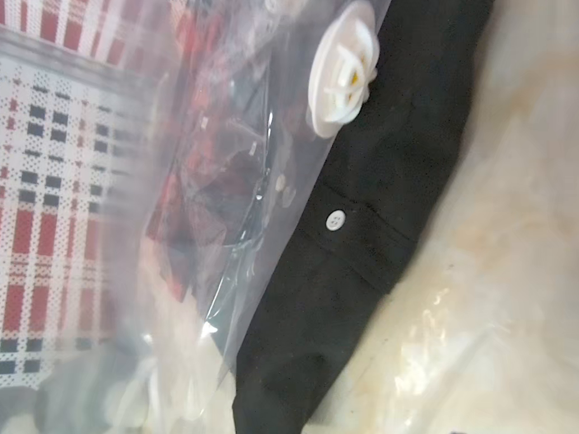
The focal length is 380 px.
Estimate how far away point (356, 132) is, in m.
0.181
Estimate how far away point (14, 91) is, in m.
0.632
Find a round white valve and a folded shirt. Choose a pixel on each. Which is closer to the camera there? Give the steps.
Round white valve: at (343, 70), depth ≈ 16.3 cm
Folded shirt: at (370, 229), depth ≈ 18.3 cm
Comparison: 16.3 < 18.3
Closer to the camera: round white valve
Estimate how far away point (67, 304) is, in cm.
64.9
